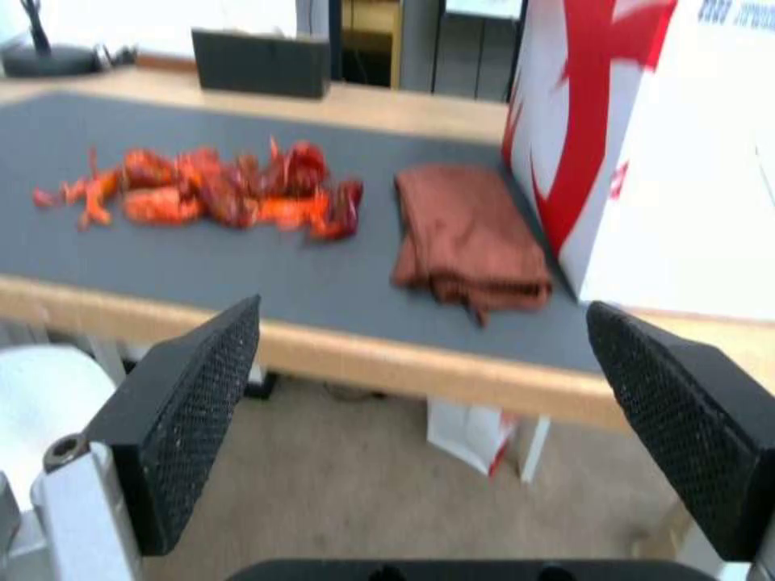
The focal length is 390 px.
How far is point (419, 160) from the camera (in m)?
0.52
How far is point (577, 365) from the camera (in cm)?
26.2
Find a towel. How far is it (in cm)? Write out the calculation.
Pixel: (469, 234)
Edge pixels: (402, 242), (542, 247)
Span in pixels = sqrt((542 - 402)^2 + (247 - 242)^2) = 140 px
Physical span: about 11.2 cm
Depth = focal length * physical span / span in pixels = 390 * 11.2 / 140 = 31.2 cm
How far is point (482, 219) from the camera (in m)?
0.36
